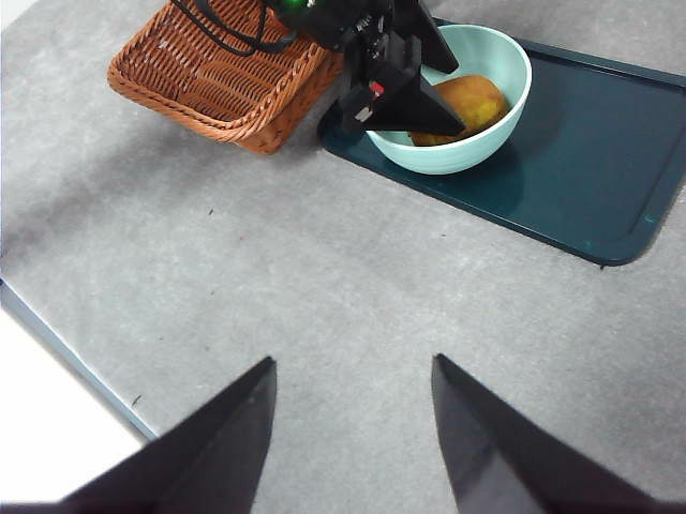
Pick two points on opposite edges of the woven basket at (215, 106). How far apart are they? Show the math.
Physical size ≈ 18.6 cm
Edges: (125, 47), (311, 104)
Apparent size = sqrt((311 - 125)^2 + (104 - 47)^2) = 195 px
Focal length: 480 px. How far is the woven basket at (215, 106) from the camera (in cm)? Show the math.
Depth = focal length * physical size / apparent size = 480 * 18.6 / 195 = 45.8 cm
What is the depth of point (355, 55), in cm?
29.4
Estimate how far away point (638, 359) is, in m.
0.281
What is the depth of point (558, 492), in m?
0.067
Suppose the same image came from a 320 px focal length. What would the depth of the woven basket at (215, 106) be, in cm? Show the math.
Depth = focal length * physical size / apparent size = 320 * 18.6 / 195 = 30.5 cm
